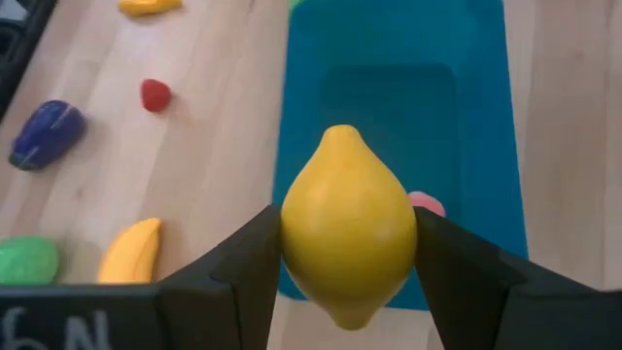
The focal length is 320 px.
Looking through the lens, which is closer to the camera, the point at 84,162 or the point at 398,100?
the point at 398,100

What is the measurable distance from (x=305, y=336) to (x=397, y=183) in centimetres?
16.5

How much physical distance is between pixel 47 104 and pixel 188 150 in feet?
0.422

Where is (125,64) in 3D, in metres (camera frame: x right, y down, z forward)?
(-0.178, -0.107, 0.307)

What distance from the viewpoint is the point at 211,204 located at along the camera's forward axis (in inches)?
10.05

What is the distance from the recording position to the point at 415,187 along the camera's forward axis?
23.1 centimetres

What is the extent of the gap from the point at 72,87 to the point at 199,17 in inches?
5.68

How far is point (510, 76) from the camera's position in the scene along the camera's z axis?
0.241 metres

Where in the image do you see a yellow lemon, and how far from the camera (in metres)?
(349,228), 0.087 metres

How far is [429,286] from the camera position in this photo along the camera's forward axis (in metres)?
0.086

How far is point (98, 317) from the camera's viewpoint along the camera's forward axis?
0.037 m

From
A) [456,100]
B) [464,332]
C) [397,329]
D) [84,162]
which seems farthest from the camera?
[84,162]

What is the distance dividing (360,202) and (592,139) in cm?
22.9

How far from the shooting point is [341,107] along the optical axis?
256mm

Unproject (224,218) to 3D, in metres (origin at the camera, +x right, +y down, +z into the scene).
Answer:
(-0.067, 0.034, 0.251)

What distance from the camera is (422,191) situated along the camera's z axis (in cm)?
22.9

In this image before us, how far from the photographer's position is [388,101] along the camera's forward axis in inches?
9.86

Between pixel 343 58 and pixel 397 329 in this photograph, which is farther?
pixel 343 58
